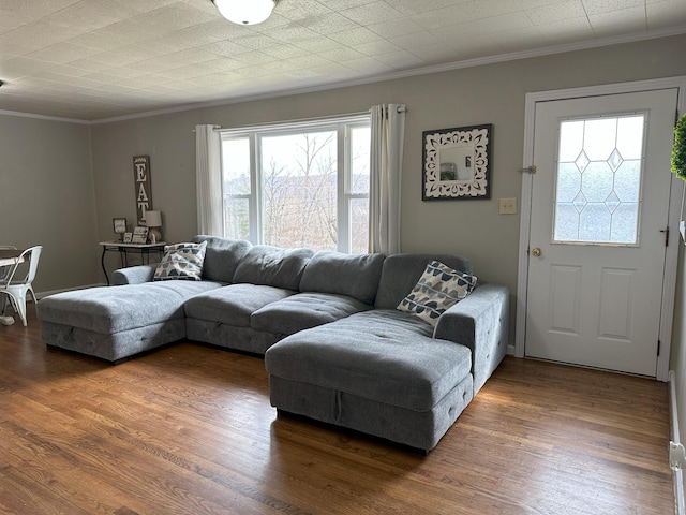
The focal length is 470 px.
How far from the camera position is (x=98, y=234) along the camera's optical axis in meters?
6.68

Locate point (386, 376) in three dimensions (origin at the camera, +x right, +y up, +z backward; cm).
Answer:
(22, -59, -231)

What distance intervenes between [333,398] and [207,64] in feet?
9.09

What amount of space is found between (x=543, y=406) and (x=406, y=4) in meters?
2.48

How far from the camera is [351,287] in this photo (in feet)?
13.0

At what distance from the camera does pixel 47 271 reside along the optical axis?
241 inches

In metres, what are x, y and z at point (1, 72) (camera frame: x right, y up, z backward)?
(-2.82, 1.53, -3.84)

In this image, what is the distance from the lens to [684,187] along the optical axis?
298 cm

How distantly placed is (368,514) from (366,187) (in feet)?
10.0

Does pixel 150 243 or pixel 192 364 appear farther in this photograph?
pixel 150 243

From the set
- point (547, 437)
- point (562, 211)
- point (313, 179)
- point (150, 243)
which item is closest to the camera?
point (547, 437)

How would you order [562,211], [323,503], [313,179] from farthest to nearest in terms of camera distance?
[313,179]
[562,211]
[323,503]

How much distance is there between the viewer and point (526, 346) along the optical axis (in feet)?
12.0

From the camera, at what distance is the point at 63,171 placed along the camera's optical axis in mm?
6199

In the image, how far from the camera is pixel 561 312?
11.5ft

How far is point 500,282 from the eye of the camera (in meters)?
3.72

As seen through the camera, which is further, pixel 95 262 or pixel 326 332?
pixel 95 262

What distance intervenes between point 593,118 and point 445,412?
232 cm

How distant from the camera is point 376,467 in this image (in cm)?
222

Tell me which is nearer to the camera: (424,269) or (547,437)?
(547,437)

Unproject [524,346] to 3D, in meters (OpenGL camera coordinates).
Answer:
(1.43, -0.70, -3.67)

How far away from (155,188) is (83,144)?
148cm

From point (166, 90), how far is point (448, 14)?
3.04 meters
